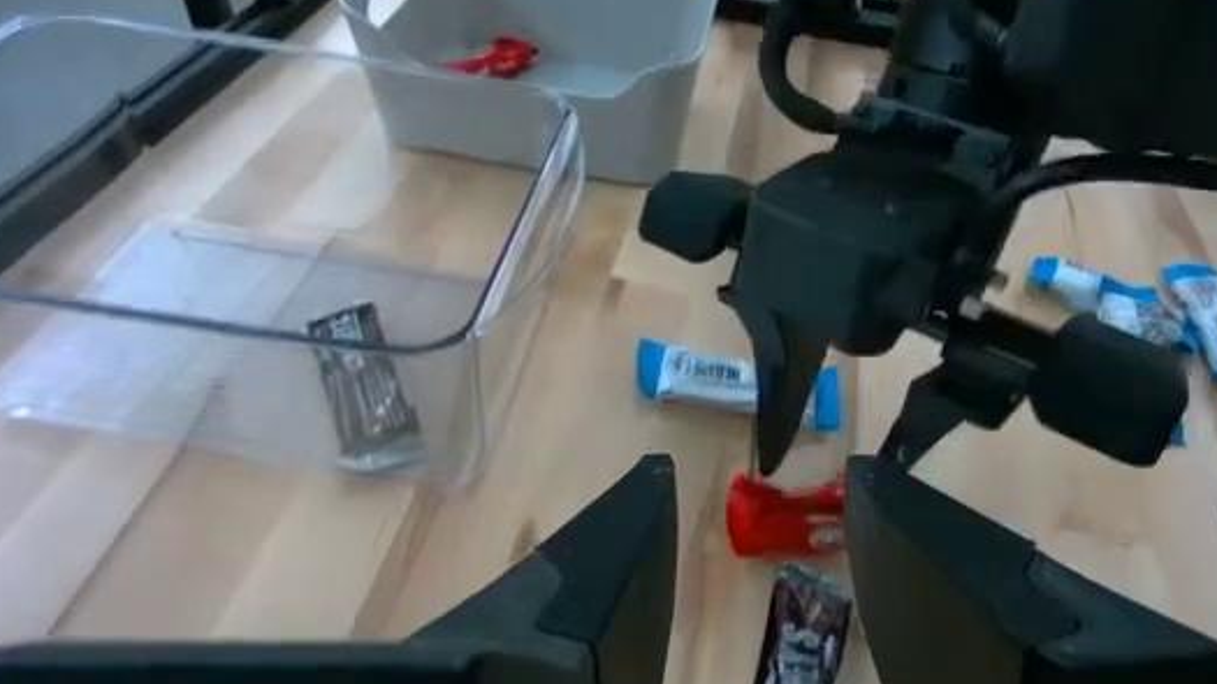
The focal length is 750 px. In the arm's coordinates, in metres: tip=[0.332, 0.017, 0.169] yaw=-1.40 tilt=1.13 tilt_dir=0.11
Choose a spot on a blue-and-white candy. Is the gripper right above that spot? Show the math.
Blue-and-white candy: at (712, 372)
Going straight down, the gripper lands: below the image
Gap right in the image ≈ 0.016 m
Gap up in the image ≈ 0.172 m
Image right, in the arm's axes = (cos(yaw), sin(yaw)) = (cos(-1.40), sin(-1.40)) = (0.170, -0.985)
Image up, in the arm's axes = (-sin(yaw), cos(yaw)) = (0.985, 0.170)
Move = gap right · image right + gap up · image up = 0.016 · (0.170, -0.985) + 0.172 · (0.985, 0.170) = (0.172, 0.013) m
Goal = tip + move = (0.332, 0.017) + (0.172, 0.013) = (0.504, 0.030) m
Distance to move = √(0.172² + 0.013²) = 0.172 m
Lined up (within 0.02 m)? 0.172 ≥ 0.02, so no
